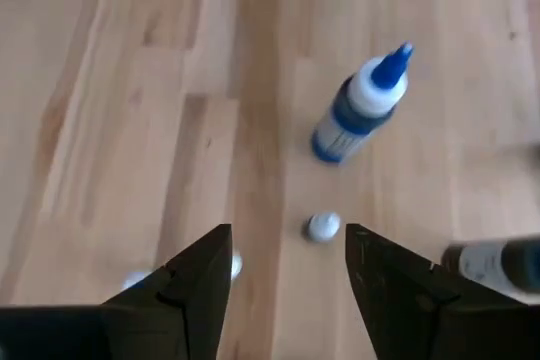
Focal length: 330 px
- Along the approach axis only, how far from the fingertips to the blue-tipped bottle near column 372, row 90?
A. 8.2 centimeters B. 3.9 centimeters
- A
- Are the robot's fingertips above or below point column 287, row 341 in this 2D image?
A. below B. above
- B
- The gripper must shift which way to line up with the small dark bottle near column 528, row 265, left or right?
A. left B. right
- B
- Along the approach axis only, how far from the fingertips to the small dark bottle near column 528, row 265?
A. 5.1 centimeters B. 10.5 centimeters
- A
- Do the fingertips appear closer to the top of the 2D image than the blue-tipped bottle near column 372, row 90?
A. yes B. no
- B
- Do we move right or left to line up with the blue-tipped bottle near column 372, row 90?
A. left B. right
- B
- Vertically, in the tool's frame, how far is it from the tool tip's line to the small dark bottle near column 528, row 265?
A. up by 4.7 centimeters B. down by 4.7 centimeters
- B
